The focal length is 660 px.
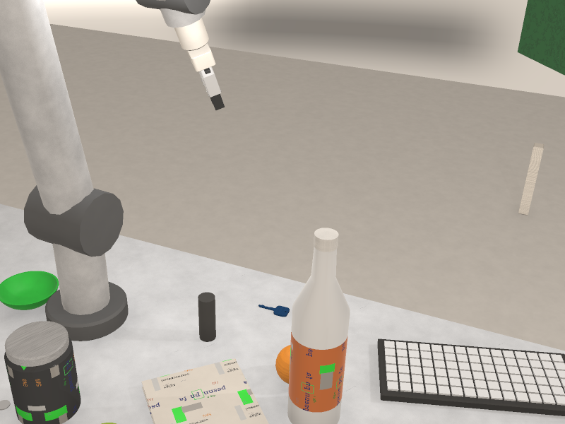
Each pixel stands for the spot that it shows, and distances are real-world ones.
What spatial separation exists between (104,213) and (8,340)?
9.35 inches

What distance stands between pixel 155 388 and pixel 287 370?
0.642 ft

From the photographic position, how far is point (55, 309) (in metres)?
1.10

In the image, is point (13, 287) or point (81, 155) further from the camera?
point (13, 287)

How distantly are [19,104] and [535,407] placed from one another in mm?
842

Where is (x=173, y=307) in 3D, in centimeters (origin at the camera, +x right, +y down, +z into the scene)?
(-19.3, 16.8, 117.0)

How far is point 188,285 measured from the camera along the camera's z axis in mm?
1228

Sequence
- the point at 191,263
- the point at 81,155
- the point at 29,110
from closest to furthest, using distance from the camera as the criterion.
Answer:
the point at 29,110, the point at 81,155, the point at 191,263

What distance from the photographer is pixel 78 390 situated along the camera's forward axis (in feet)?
3.08

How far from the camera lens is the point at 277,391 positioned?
0.99 m

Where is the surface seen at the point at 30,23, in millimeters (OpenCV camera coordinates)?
(-315, -235, 824)

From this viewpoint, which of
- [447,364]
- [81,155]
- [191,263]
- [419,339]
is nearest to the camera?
[81,155]

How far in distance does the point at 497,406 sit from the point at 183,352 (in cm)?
48.8

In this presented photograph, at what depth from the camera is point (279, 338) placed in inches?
43.39

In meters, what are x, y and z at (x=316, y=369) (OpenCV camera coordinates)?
(0.045, 0.208, 0.869)

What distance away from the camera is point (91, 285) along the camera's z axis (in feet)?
3.50

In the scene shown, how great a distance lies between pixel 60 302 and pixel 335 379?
1.655 feet

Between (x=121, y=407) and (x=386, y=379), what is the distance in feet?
1.30

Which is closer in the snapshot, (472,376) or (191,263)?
(472,376)

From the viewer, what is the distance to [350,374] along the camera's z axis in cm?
103.2

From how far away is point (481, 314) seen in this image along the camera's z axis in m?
2.60

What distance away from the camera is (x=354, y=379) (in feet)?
3.35

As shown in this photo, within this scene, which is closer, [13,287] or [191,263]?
[13,287]
